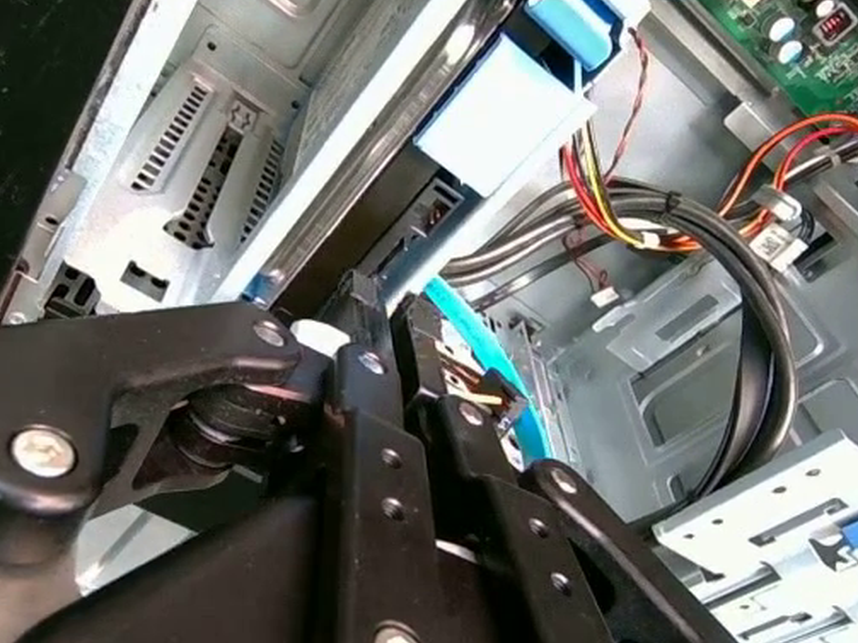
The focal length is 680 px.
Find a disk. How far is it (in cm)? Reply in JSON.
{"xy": [505, 127], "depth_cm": 13.5}
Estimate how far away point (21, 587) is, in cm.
6.7
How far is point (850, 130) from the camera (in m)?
0.25
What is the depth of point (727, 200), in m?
0.27
